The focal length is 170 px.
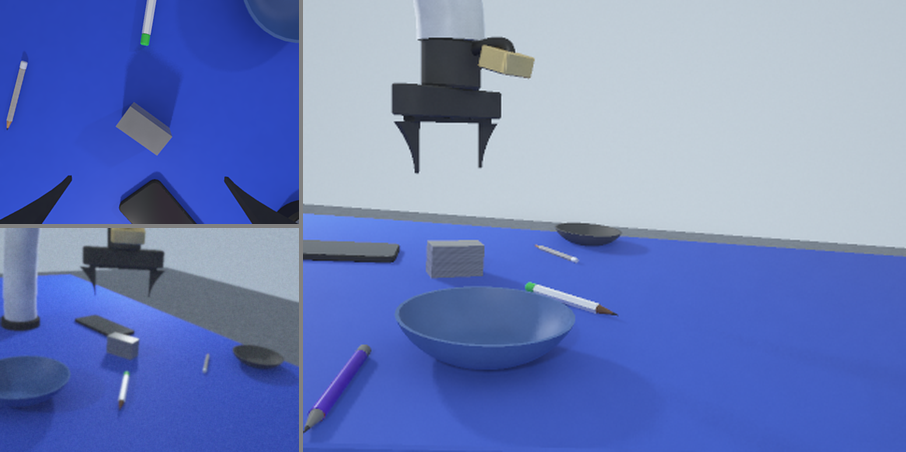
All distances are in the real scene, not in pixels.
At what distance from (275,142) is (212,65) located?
0.141m

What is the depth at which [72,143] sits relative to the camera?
0.249m

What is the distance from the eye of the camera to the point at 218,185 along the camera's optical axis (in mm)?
256

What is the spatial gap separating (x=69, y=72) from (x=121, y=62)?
0.070m

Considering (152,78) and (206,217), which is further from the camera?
(206,217)

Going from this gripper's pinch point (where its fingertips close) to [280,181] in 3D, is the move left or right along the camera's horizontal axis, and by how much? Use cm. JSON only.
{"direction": "right", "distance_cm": 19.2}

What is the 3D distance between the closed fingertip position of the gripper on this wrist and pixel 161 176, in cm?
14.5

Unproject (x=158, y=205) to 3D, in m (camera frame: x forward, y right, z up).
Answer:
(0.256, 0.013, -0.138)

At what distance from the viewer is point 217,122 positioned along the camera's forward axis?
0.238m

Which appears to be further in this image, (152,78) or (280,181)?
(280,181)

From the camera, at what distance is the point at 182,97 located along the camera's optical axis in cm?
23.3

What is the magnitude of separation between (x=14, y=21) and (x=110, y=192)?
10.45 inches

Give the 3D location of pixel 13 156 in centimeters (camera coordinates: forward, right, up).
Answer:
(25.6, -20.1, -6.6)

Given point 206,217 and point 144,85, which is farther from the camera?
point 206,217

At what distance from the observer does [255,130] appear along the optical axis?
23.9 centimetres

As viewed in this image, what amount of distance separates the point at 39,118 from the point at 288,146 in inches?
13.80

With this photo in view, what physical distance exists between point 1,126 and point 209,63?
30.1cm

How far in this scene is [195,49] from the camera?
0.221 meters

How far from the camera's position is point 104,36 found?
22.1 centimetres

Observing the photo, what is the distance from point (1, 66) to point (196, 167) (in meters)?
0.303

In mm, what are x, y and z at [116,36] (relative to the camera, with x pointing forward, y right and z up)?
(220, -42, 96)

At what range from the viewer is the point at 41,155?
0.835 feet

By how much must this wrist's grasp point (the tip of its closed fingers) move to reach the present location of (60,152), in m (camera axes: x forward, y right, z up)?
(0.132, -0.128, -0.013)

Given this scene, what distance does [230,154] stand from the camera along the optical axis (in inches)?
9.70

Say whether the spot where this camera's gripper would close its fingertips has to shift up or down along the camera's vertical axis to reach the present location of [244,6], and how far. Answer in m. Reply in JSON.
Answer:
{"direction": "up", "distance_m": 0.175}
